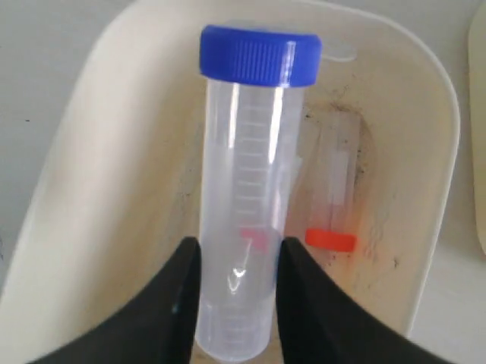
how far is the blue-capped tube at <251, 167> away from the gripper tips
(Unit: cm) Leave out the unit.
3.4

